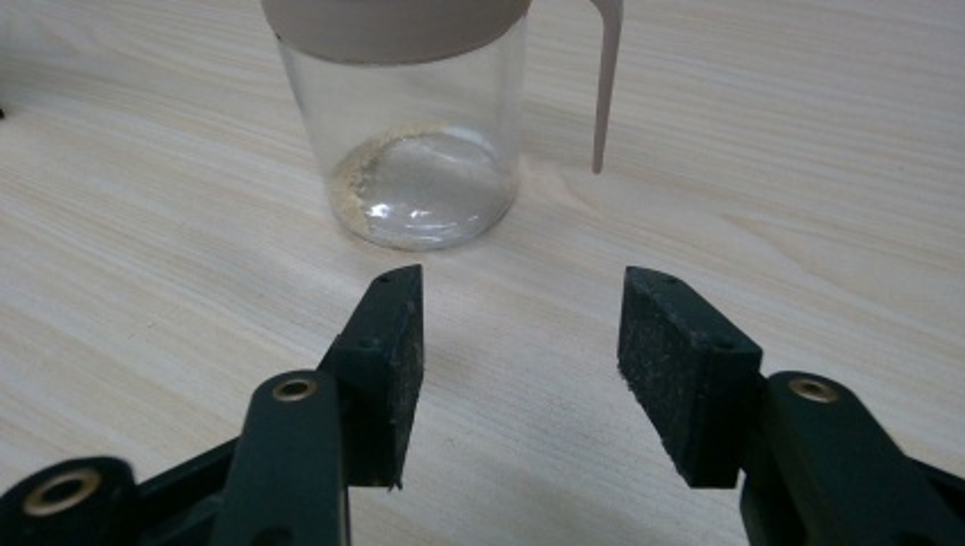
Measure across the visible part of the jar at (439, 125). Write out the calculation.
Actual span: about 7.2 cm
Endpoints: (306, 125), (520, 125)
Apparent span = 520 - 306 = 214 px
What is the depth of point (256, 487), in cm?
5.1
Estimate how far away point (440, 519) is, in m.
0.133
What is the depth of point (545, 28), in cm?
30.2
